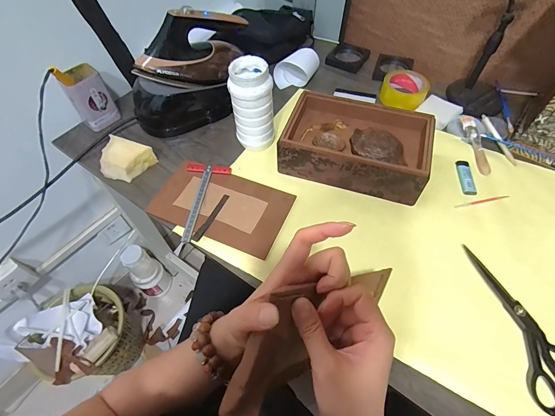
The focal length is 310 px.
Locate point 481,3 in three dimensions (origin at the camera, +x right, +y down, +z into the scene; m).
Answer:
(0.424, -0.425, 0.651)

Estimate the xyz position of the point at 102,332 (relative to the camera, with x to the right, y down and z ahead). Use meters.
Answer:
(-0.483, 0.345, 0.866)

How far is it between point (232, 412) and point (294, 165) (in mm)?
411

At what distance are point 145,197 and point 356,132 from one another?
0.428 metres

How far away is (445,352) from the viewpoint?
0.432m

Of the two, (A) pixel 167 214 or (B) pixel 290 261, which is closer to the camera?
(B) pixel 290 261

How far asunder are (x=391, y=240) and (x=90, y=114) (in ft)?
2.120

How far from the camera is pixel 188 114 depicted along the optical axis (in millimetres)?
692

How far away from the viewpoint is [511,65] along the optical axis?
678mm

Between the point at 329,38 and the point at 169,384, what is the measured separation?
0.858 metres

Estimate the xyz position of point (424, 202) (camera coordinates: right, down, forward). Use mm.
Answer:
(266, -10, 566)

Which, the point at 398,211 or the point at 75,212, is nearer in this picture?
the point at 398,211

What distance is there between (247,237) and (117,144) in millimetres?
329

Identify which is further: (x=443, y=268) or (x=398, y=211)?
(x=398, y=211)

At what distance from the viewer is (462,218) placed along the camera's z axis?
546 mm

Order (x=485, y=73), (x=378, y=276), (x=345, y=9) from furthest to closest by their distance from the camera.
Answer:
(x=345, y=9), (x=485, y=73), (x=378, y=276)

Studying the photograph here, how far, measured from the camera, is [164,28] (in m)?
0.568

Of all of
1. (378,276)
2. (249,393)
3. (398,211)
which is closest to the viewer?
(249,393)

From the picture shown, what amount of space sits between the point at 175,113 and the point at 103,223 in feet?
1.514

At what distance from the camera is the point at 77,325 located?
89.8cm

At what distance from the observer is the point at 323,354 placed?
9.63 inches

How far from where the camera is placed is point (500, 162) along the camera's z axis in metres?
0.607

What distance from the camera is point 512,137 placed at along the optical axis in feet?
2.063
